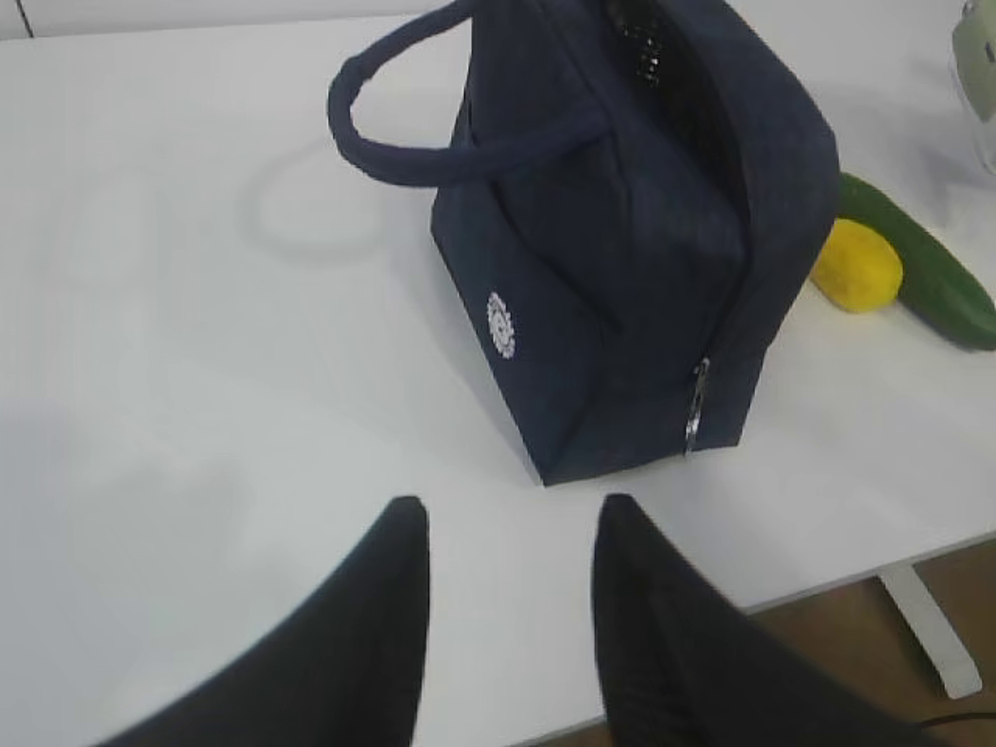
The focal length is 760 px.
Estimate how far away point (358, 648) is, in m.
0.077
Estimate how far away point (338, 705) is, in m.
0.067
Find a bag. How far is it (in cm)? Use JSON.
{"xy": [623, 265], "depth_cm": 29.6}
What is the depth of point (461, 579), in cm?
37.0
